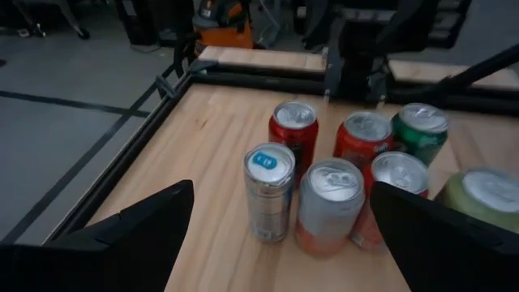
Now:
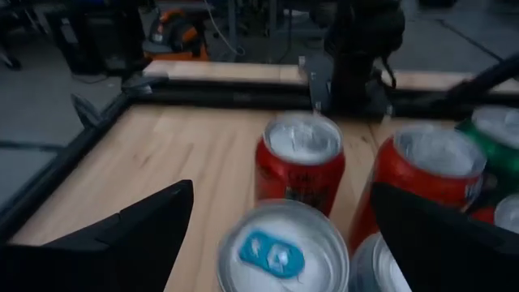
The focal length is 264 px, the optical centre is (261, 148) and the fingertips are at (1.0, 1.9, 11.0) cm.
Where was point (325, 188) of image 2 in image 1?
[304, 143]
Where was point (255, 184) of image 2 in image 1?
[268, 139]
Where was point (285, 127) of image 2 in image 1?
[287, 109]
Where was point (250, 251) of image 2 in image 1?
[257, 159]
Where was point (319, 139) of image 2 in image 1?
[303, 114]
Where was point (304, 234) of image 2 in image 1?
[280, 155]
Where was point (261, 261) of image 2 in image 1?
[261, 162]
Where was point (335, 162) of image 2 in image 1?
[311, 128]
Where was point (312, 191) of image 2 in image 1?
[297, 144]
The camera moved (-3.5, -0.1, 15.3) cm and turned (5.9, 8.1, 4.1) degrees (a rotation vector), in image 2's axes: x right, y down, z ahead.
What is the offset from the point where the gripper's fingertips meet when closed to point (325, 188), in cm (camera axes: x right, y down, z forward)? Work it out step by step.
Same point in image 1: (304, 143)
Lens distortion: small
Without the rotation = (304, 143) rotated by (-5.9, -8.1, -4.1) degrees = (267, 168)
Shift in x = 267 - 325 = -58 px
Pixels from centre = 267 - 261 = 6 px
Depth = (focal length × move right - pixels from centre × move ahead) / shift = (264 × (-3.5) - 6 × 15.3) / (-58) = (-924 - 91.8) / (-58) = -1015.8 / (-58) = 17.5 cm
Right of the camera = (x - centre x) × depth / focal length = (325 - 261) × 17.5 / 264 = 4.2 cm
Down from the camera = (y - centre y) × depth / focal length = (188 - 148) × 17.5 / 264 = 2.7 cm
From the fingertips = (right, down, depth) - fingertips = (4.2, 2.7, 17.5) - (1.0, 1.9, 11.0) = (3.2, 0.8, 6.5) cm
Between the fingers? no
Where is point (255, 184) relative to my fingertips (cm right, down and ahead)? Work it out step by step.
Same point in image 1: (268, 139)
Lens distortion: small
Without the rotation = (268, 139) rotated by (-5.9, -8.1, -4.1) degrees = (231, 167)
Shift in x = 231 - 255 = -24 px
Pixels from centre = 231 - 261 = -30 px
Depth = (focal length × move right - pixels from centre × move ahead) / shift = (264 × (-3.5) - (-30) × 15.3) / (-24) = (-924 - (-459)) / (-24) = -465 / (-24) = 19.4 cm
Right of the camera = (x - centre x) × depth / focal length = (255 - 261) × 19.4 / 264 = -0.4 cm
Down from the camera = (y - centre y) × depth / focal length = (184 - 148) × 19.4 / 264 = 2.6 cm
From the fingertips = (right, down, depth) - fingertips = (-0.4, 2.6, 19.4) - (1.0, 1.9, 11.0) = (-1.4, 0.7, 8.4) cm
Between the fingers? no
